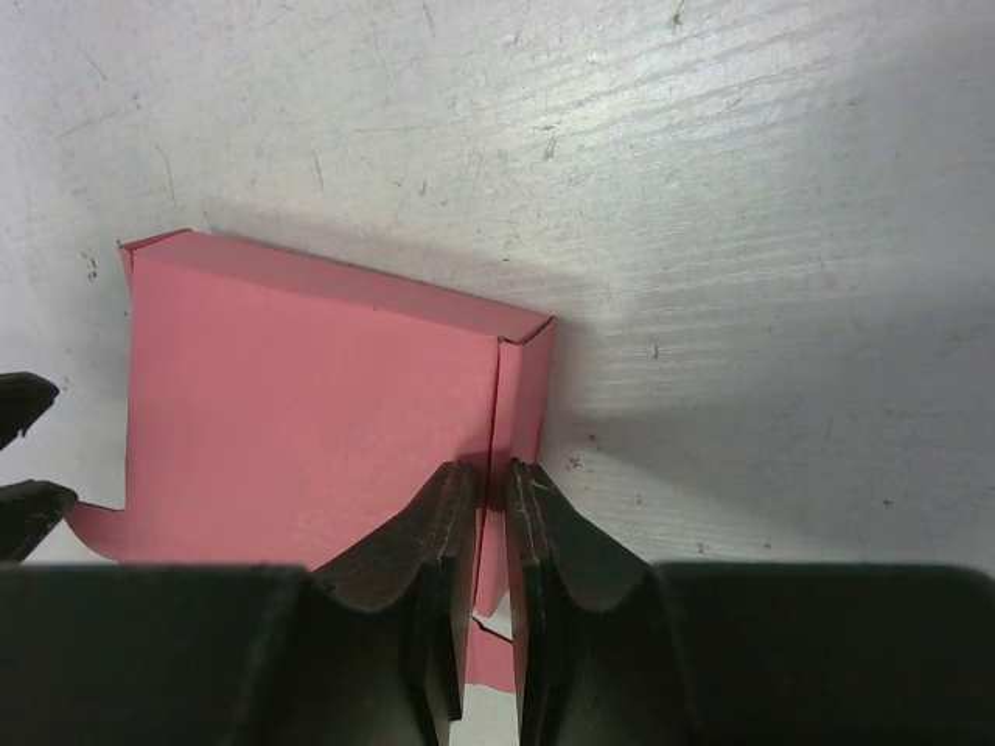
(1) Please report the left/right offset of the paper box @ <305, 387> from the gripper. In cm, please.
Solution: Left by 4.6 centimeters.
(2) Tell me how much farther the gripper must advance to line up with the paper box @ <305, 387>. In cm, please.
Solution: 1.7 centimeters.
